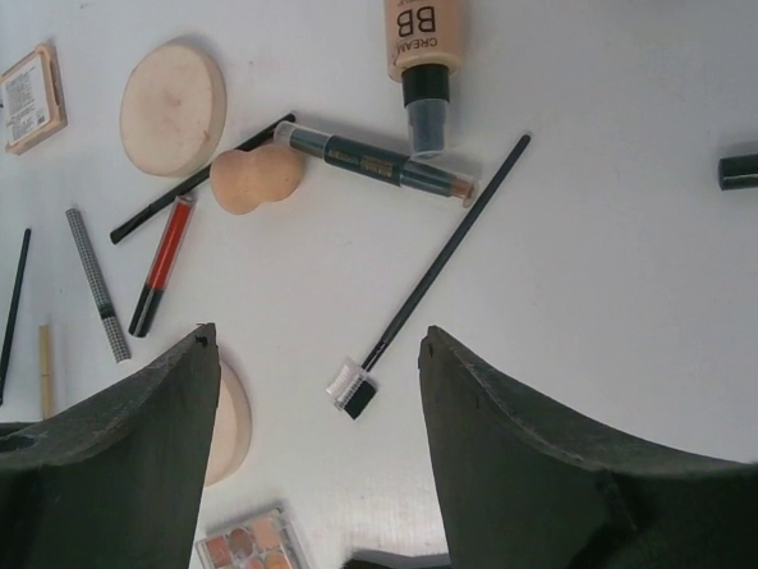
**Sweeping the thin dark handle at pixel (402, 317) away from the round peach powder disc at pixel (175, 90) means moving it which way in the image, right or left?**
right

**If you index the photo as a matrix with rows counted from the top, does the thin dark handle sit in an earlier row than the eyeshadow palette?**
yes

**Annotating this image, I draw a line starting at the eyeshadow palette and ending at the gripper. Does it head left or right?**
right

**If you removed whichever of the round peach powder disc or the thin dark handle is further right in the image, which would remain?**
the round peach powder disc

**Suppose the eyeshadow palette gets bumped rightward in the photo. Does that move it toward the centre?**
yes

